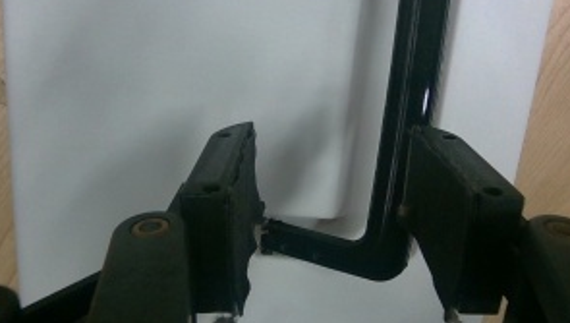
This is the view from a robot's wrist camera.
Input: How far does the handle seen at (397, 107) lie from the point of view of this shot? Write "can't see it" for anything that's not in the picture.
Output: around 0.122 meters
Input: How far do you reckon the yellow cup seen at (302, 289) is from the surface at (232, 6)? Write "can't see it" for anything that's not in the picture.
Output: can't see it
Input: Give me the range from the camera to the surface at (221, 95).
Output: around 0.139 meters
